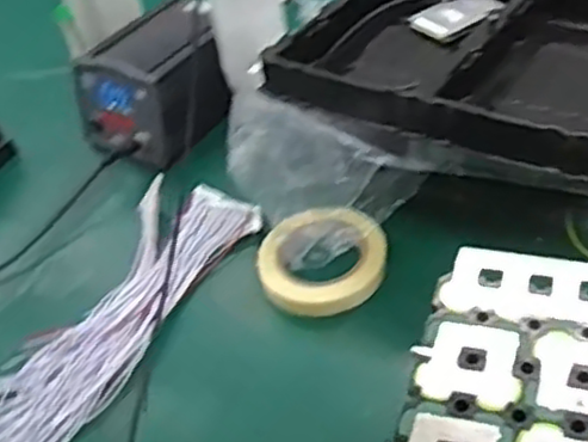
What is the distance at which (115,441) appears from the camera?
2.188ft

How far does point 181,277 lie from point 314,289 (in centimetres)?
13.1

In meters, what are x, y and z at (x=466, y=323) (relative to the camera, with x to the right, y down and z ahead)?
(0.114, 0.067, 0.522)

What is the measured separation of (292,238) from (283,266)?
0.035 metres

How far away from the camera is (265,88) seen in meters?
0.758

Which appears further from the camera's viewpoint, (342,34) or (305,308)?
(342,34)

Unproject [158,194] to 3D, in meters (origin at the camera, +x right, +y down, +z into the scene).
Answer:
(-0.134, -0.028, 0.835)

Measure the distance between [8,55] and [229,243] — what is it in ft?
4.062

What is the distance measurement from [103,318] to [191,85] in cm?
27.4

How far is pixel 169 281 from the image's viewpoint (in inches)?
30.31

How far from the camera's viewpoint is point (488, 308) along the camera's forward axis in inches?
20.64

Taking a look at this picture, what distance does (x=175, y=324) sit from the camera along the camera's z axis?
0.741m

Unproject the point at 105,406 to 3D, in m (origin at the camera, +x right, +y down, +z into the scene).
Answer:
(-0.150, 0.149, 0.689)

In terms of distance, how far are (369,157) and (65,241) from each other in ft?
1.133

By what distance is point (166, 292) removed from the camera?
0.761 meters

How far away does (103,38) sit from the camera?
95.6 centimetres

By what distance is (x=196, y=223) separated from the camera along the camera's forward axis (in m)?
0.811

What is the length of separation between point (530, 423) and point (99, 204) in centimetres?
53.9

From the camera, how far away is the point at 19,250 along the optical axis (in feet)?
2.747

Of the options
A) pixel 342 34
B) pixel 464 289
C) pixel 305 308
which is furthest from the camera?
pixel 342 34

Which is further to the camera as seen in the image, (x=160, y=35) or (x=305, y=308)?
(x=160, y=35)

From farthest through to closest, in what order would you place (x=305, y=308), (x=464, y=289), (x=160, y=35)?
(x=160, y=35) → (x=305, y=308) → (x=464, y=289)

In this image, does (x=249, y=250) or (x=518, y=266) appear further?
(x=249, y=250)
